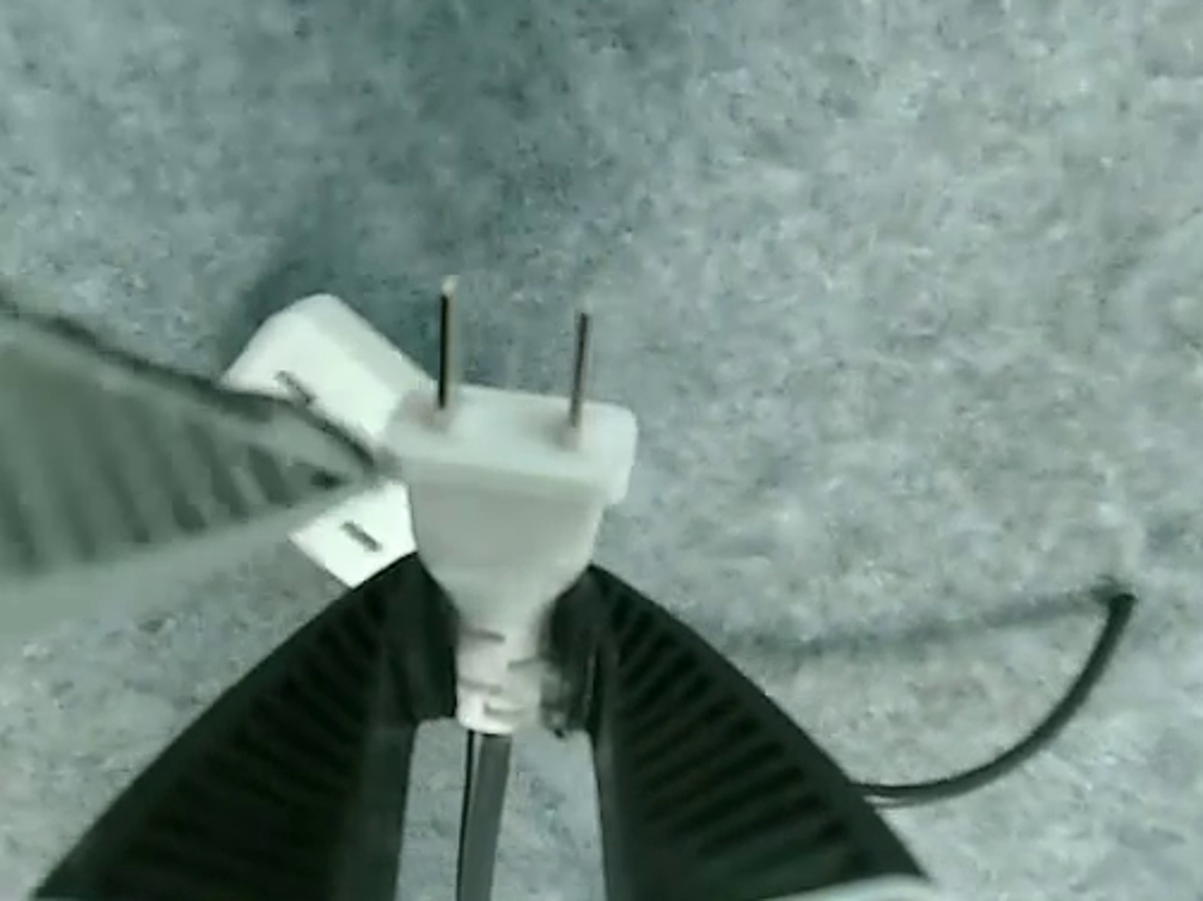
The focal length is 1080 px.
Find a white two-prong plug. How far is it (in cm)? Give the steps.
Pixel: (515, 474)
Edges: (401, 473), (593, 545)
Size in the image = sqrt((593 - 401)^2 + (545 - 473)^2) = 205 px
Real size ≈ 2.0 cm
Depth = focal length * real size / size in the image = 1080 * 2.0 / 205 = 10.5 cm
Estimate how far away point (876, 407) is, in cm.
18.4
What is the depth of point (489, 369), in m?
0.18
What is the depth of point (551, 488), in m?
0.10
